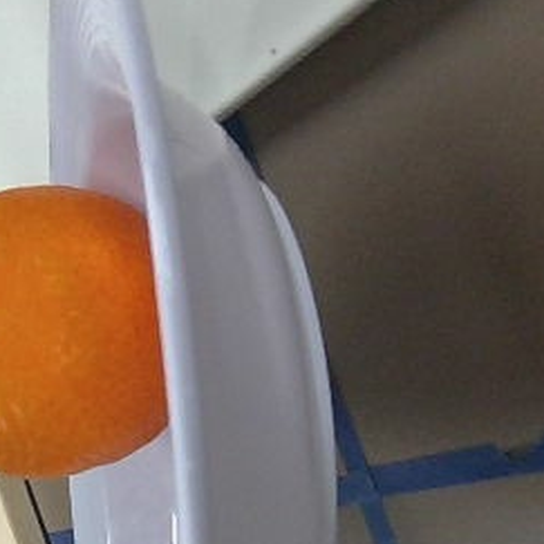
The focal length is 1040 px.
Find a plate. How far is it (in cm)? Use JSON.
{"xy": [200, 531], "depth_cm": 13.2}
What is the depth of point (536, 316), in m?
0.25
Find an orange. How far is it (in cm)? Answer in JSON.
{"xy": [21, 301], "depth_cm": 16.2}
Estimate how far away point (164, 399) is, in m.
0.17
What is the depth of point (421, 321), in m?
0.28
